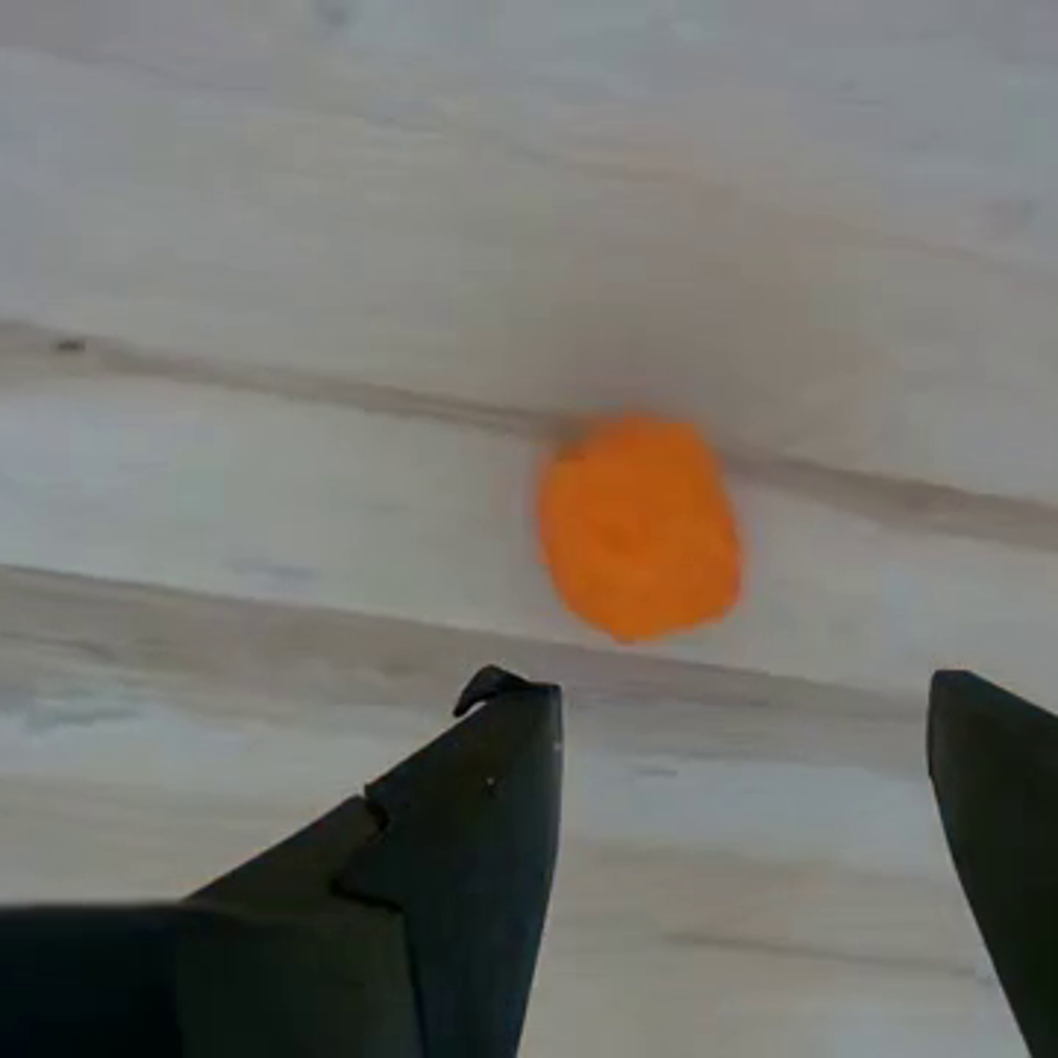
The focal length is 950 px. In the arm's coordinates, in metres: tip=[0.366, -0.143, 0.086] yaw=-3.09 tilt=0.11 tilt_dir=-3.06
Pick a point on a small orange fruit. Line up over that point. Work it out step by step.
Small orange fruit: at (639, 527)
Spot straight below the gripper: (669, 522)
Offset right in the picture ≈ -0.005 m
Offset up in the picture ≈ 0.000 m
Picture right, in the arm's axes = (cos(yaw), sin(yaw)) = (cos(-3.09), sin(-3.09)) = (-0.999, -0.052)
Picture up, in the arm's axes = (-sin(yaw), cos(yaw)) = (0.052, -0.999)
Move = offset right × picture right + offset up × picture up = -0.005 × (-0.999, -0.052) + 0.000 × (0.052, -0.999) = (0.005, 0.000) m
New position = tip + move = (0.366, -0.143) + (0.005, 0.000) = (0.371, -0.143) m
Distance to move = √(0.005² + 0.000²) = 0.005 m
Lined up to begin with (within 0.02 m)? 0.005 < 0.02, so yes
